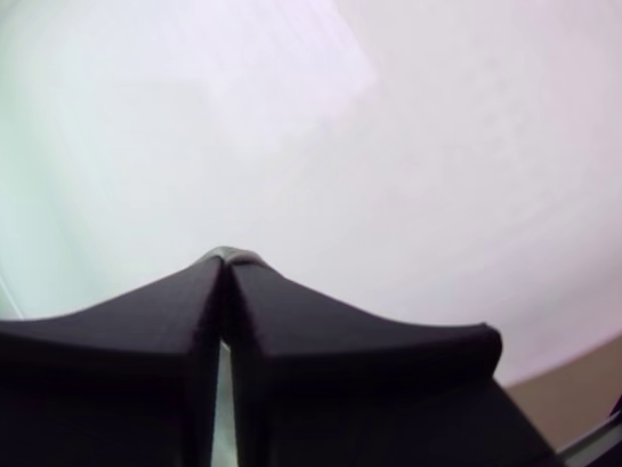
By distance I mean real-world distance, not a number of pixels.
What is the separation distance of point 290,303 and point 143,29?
70.8 cm

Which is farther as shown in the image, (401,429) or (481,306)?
(481,306)

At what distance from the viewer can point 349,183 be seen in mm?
596

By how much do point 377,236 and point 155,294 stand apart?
22.08 inches

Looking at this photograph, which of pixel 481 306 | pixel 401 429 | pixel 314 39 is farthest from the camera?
pixel 481 306

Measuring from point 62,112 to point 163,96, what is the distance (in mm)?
299

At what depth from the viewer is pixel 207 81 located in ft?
1.960

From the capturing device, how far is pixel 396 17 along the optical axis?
1.607 ft

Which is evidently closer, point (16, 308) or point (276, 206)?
point (276, 206)

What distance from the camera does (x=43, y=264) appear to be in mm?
905

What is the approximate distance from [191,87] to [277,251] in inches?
12.56

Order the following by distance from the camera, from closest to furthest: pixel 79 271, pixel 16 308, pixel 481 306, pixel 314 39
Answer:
pixel 314 39
pixel 481 306
pixel 79 271
pixel 16 308

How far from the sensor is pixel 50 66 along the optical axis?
676 millimetres

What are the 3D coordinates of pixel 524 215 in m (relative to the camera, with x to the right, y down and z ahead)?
(0.330, -0.013, 0.539)

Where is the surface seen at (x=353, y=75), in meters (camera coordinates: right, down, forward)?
(0.068, -0.224, 0.537)

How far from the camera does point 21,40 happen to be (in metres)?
0.676

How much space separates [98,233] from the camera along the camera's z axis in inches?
31.05

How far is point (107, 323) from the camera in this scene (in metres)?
0.049

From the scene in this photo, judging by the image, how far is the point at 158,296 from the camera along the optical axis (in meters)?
0.068

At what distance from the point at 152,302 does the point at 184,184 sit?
65.5 cm

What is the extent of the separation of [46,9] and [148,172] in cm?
47.8

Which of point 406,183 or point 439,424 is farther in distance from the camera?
point 406,183

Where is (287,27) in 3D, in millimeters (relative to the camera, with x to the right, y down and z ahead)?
(-27, -307, 533)
